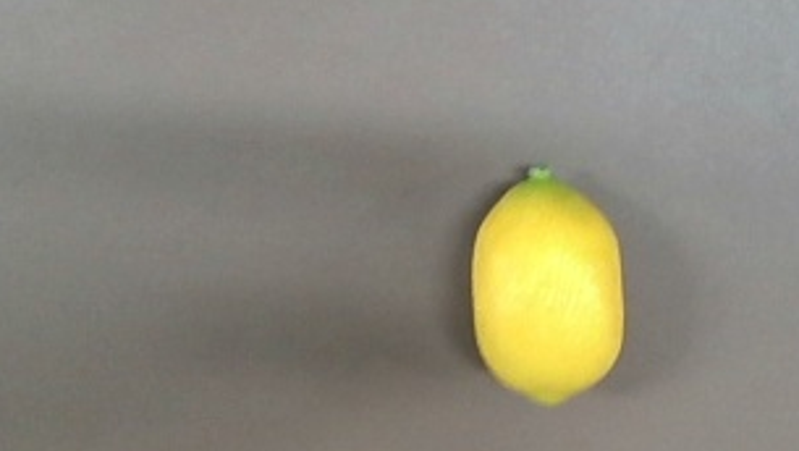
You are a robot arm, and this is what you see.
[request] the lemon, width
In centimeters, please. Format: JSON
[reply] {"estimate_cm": 5.8}
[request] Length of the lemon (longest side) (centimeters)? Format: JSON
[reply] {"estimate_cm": 9.1}
